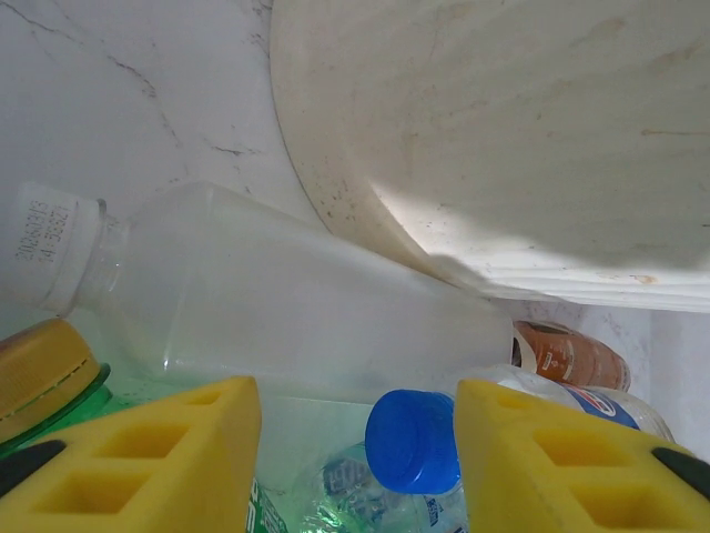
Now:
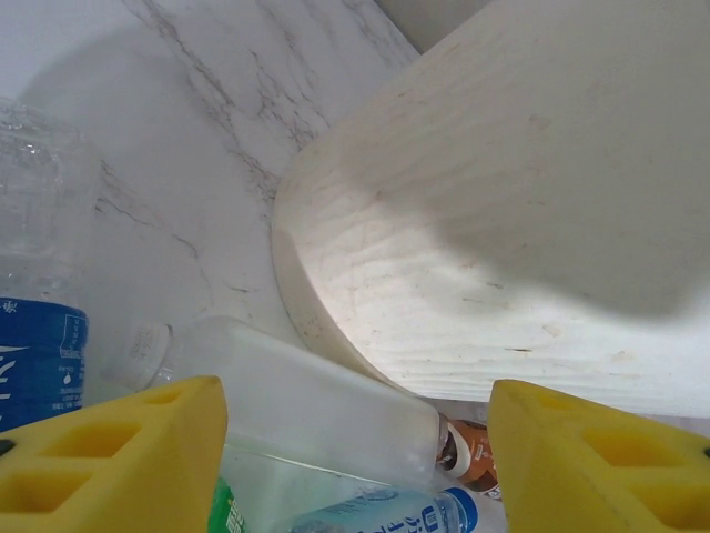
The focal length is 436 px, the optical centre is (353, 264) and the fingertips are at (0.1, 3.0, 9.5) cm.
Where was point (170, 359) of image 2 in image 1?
[104, 257]
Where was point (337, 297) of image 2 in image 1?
[383, 153]
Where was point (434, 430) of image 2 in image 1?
[506, 343]
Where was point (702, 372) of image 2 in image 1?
out of view
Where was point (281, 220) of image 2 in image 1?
[286, 40]
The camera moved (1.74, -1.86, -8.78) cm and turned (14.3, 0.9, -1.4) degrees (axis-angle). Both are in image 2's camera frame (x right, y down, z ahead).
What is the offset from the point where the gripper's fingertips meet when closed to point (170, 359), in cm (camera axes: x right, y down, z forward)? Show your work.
Match in image 1: (104, 257)
Lens distortion: small
Corrected for the turn = (104, 257) rotated by (-14.3, -0.9, 1.4) degrees = (87, 362)
Parallax in x = 87 - 170 = -83 px
Pixels from centre = 87 - 353 = -266 px
Depth = (focal length * move right - pixels from centre * move ahead) / parallax = (436 * 1.74 - (-266) * (-8.78)) / (-83) = (758.64 - 2335.48) / (-83) = -1576.84 / (-83) = 19.0 cm
Right of the camera = (x - centre x) * depth / focal length = (170 - 353) * 19.0 / 436 = -8.0 cm
Down from the camera = (y - centre y) * depth / focal length = (359 - 264) * 19.0 / 436 = 4.1 cm
From the fingertips = (right, down, depth) - fingertips = (-8.0, 4.1, 19.0) - (0.1, 3.0, 9.5) = (-8.1, 1.1, 9.5) cm
Between the fingers? no
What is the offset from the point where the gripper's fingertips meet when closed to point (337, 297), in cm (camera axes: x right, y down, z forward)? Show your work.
Match in image 1: (383, 153)
Lens distortion: small
Corrected for the turn = (383, 153) rotated by (-14.3, -0.9, 1.4) degrees = (377, 265)
Parallax in x = 377 - 337 = 40 px
Pixels from centre = 377 - 353 = 24 px
Depth = (focal length * move right - pixels from centre * move ahead) / parallax = (436 * 1.74 - 24 * (-8.78)) / 40 = (758.64 - (-210.72)) / 40 = 969.36 / 40 = 24.2 cm
Right of the camera = (x - centre x) * depth / focal length = (337 - 353) * 24.2 / 436 = -0.9 cm
Down from the camera = (y - centre y) * depth / focal length = (297 - 264) * 24.2 / 436 = 1.8 cm
From the fingertips = (right, down, depth) - fingertips = (-0.9, 1.8, 24.2) - (0.1, 3.0, 9.5) = (-1.0, -1.2, 14.7) cm
Between the fingers? no
